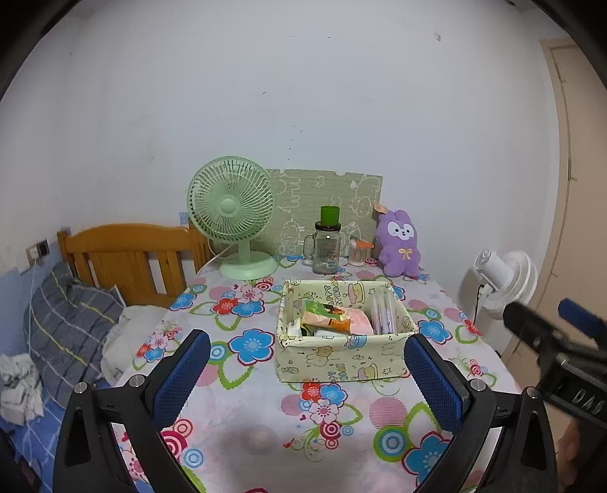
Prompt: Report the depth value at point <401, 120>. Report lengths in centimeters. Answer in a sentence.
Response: Relative to the camera, point <401, 120> sits at a depth of 61cm.

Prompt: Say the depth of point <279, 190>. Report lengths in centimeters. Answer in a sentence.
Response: The distance from the camera to point <279, 190> is 71cm.

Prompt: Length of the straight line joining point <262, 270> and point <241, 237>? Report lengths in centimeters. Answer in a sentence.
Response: The real-world distance between point <262, 270> and point <241, 237> is approximately 13cm.

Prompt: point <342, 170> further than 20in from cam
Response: yes

